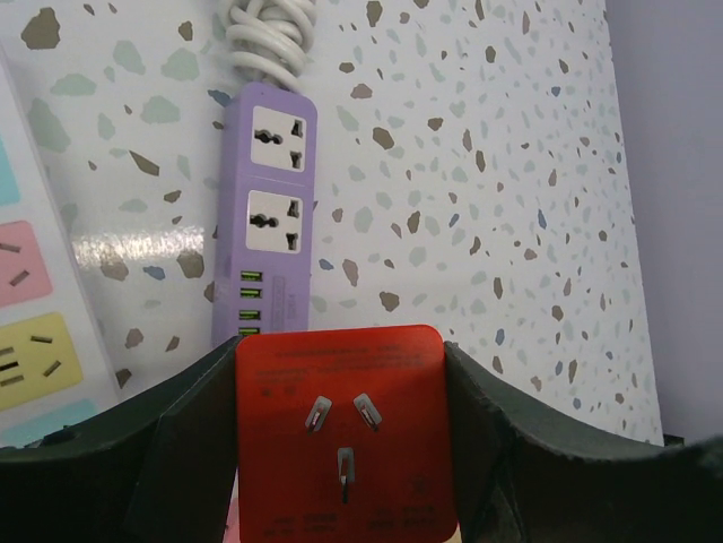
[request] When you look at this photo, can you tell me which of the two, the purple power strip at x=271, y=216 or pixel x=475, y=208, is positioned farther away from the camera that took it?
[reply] pixel x=475, y=208
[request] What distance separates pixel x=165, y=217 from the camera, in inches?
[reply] 10.0 in
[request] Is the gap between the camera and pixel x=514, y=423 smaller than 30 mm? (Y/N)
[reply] N
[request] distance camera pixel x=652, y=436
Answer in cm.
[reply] 56.8 cm
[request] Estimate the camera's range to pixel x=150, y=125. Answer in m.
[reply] 0.251 m
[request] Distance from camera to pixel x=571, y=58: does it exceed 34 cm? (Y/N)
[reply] Y
